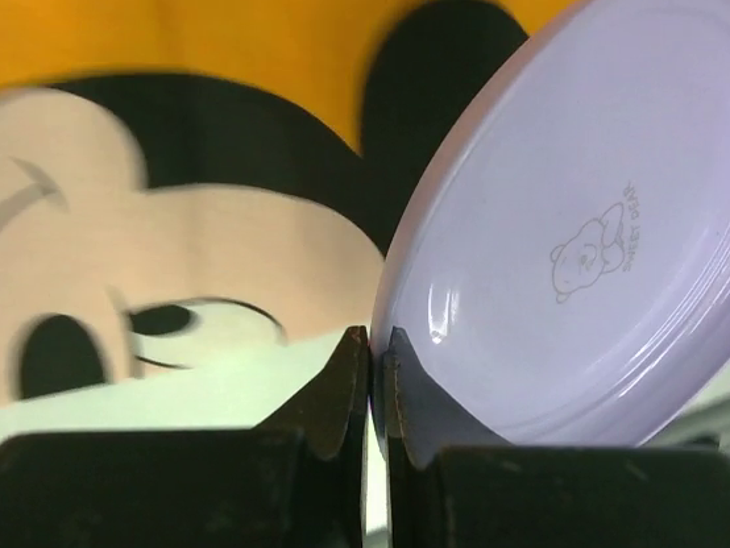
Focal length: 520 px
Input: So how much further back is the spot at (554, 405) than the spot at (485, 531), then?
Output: around 6.8 inches
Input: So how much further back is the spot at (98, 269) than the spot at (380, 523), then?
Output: around 4.7 inches
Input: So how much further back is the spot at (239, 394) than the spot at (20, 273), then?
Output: around 2.5 inches
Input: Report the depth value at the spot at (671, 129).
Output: around 6.2 inches
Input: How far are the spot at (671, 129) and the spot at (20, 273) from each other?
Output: around 10.3 inches
